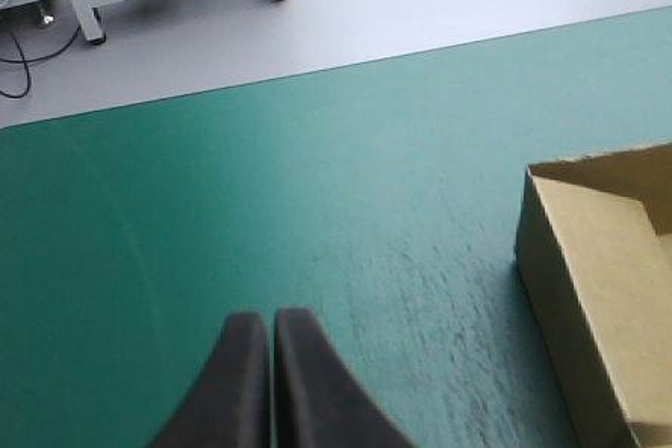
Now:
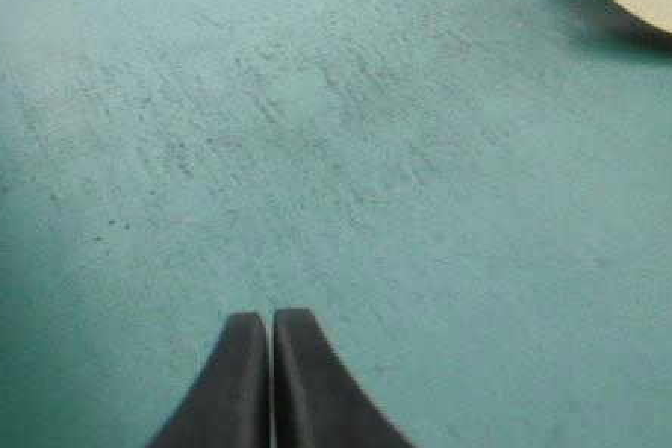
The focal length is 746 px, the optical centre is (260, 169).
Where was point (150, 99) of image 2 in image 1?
[463, 336]
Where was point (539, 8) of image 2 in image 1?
out of view
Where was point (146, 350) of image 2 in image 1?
out of view
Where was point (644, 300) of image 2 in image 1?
out of view
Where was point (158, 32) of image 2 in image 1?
[477, 244]
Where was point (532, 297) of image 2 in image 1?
out of view
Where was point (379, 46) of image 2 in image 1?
out of view
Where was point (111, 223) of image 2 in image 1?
out of view
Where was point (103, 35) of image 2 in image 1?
[426, 232]
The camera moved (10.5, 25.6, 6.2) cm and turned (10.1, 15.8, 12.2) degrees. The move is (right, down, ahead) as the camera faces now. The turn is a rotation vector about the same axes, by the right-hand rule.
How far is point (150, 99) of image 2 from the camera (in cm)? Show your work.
In image 1: (463, 336)
Lens distortion: small
With the camera's turn undone = (463, 336) rotated by (-10.1, -15.8, -12.2) degrees = (303, 444)
Disparity in y = 444 - 99 = 345 px
Pixels from centre = 444 - 169 = 275 px
Depth = (focal length * move down - pixels from centre * move ahead) / disparity = (746 * 25.6 - 275 * 6.2) / 345 = (19097.6 - 1705) / 345 = 17392.6 / 345 = 50.4 cm
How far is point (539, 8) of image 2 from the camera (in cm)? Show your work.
In image 1: out of view, so can't triangulate
Depth by eye: about 53.4 cm
